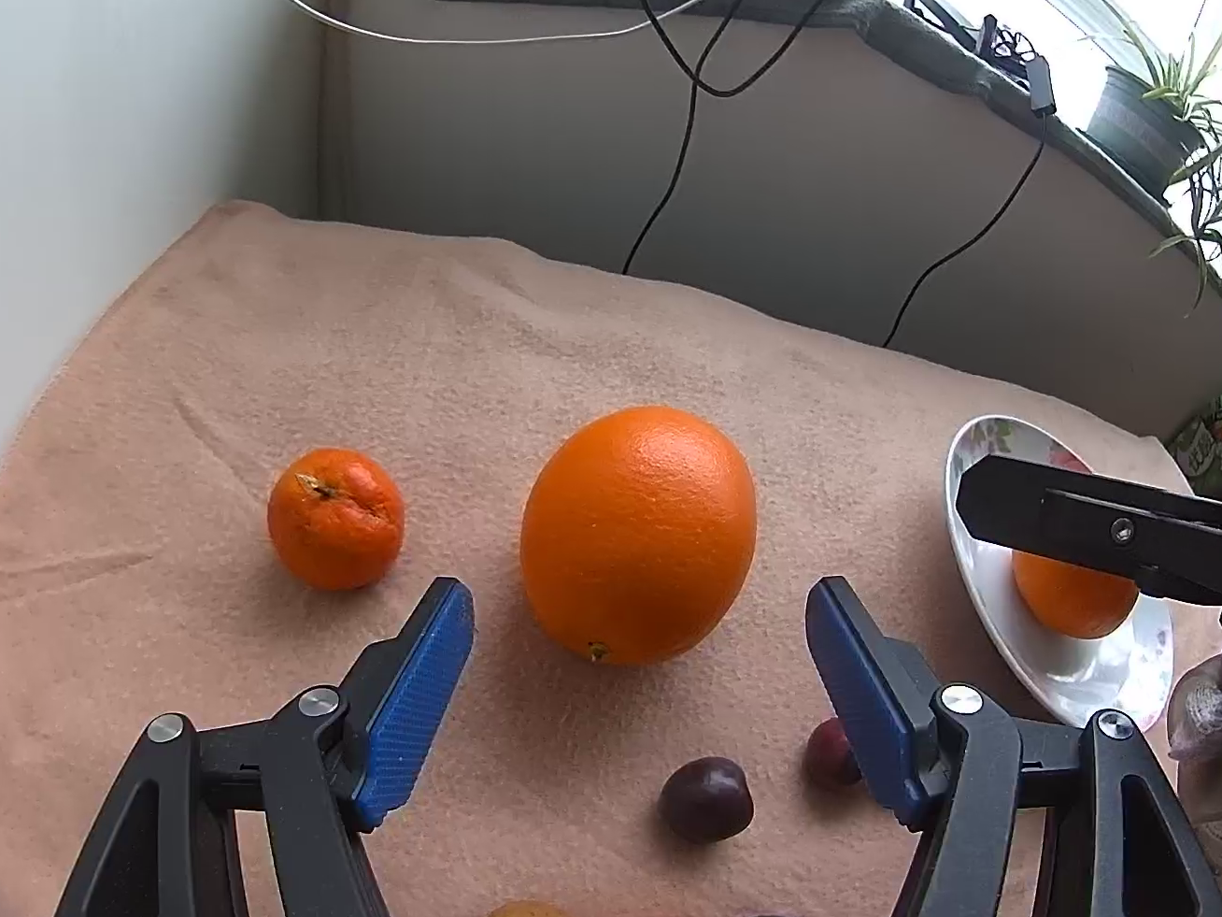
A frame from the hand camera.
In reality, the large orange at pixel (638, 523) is 62 mm wide.
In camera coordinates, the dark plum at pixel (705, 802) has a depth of 125 mm.
